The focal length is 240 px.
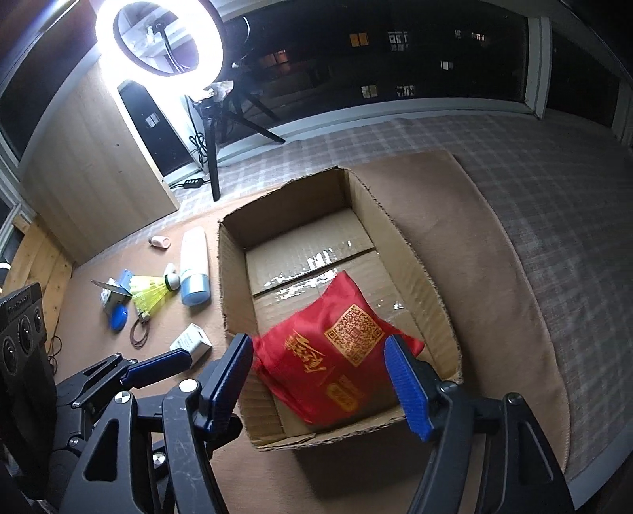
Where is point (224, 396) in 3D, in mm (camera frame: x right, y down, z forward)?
(-34, 44, 76)

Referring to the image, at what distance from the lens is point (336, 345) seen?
0.177 m

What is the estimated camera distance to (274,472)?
0.180 metres

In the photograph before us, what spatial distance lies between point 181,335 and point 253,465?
0.176 metres

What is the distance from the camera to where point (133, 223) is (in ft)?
1.528

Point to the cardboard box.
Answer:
[431,277]

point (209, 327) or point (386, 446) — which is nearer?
point (386, 446)

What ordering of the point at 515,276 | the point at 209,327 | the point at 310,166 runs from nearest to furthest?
the point at 515,276
the point at 209,327
the point at 310,166

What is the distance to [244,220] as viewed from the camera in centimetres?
29.2

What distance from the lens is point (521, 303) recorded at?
19.6 cm

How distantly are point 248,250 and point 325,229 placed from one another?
0.108 meters

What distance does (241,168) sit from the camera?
464 millimetres

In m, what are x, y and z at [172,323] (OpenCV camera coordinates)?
(-0.211, 0.072, 0.304)

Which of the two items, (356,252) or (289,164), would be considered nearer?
(356,252)

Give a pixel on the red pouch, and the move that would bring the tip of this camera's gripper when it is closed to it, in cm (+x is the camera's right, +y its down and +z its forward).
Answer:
(336, 356), offset (1.3, 2.4, 4.4)

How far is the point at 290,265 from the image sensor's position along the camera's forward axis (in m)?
0.291

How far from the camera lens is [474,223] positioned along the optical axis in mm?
257

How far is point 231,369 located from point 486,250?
285 millimetres

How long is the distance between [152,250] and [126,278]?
0.087 meters
